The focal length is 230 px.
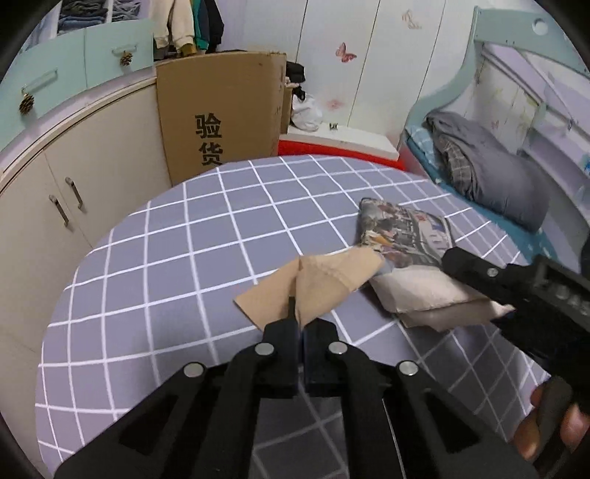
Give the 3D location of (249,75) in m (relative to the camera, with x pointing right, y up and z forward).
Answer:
(-0.150, 0.547, 0.562)

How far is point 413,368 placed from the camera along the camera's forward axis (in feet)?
0.20

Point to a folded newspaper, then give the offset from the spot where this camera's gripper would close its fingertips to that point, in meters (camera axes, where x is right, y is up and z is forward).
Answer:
(406, 236), offset (0.090, 0.043, 0.040)

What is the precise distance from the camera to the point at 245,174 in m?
0.23

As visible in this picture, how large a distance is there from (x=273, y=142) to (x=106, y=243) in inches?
31.81

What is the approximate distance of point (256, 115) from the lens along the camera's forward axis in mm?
677

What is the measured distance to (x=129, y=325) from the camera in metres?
0.11

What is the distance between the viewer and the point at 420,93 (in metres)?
1.04

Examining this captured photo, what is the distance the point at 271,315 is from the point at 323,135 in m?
1.21

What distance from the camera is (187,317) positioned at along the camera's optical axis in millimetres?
122

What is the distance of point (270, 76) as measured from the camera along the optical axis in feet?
1.88

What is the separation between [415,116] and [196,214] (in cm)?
153.5

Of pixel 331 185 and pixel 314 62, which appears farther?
pixel 314 62

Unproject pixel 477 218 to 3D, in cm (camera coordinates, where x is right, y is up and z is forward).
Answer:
(25.5, 4.0, 24.3)

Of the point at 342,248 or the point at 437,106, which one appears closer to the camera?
the point at 342,248

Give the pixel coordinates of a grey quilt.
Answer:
[487, 173]

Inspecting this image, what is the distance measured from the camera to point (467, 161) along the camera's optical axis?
776mm

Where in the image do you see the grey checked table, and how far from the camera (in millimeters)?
(207, 236), 166 millimeters

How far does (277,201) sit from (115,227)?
6.19 inches

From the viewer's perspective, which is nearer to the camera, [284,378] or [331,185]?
[284,378]

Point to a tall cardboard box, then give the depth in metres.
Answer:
(221, 111), 0.656 metres

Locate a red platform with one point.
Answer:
[332, 151]
